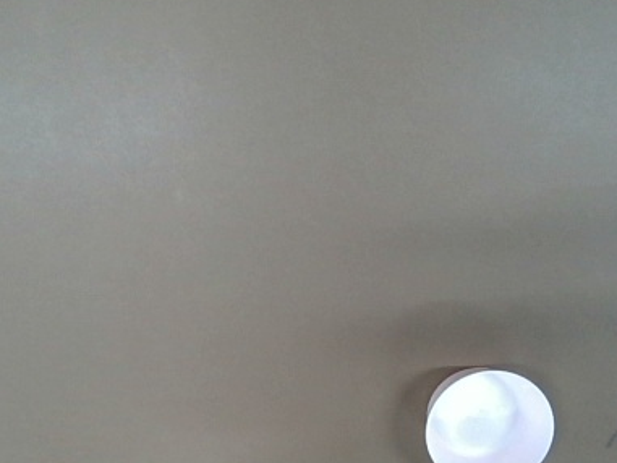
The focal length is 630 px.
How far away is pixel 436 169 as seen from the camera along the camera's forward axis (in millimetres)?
603

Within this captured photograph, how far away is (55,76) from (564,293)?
522 mm

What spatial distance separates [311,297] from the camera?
2.001 ft

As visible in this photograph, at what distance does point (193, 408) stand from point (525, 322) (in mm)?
338

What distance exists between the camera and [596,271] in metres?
0.62

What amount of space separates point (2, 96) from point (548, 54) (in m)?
0.50

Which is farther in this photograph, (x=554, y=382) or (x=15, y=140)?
(x=554, y=382)

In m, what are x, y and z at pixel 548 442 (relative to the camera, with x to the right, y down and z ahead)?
(0.226, 0.200, 0.596)

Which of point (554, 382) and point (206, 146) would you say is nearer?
point (206, 146)

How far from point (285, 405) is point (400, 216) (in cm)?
21.8

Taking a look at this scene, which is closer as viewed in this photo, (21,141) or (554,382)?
(21,141)

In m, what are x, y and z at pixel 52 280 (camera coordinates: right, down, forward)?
(-0.252, 0.048, 0.597)

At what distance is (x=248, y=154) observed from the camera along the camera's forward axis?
23.37 inches

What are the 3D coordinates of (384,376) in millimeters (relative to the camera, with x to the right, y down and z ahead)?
(75, 145, 622)

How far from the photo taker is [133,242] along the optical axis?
597 millimetres

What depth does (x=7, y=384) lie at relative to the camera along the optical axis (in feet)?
1.99

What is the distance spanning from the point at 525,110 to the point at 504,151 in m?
0.04

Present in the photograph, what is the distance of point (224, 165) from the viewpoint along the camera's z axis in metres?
0.59

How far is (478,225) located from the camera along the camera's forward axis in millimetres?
610

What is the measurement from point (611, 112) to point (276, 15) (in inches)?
12.42

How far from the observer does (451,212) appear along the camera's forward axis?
608mm
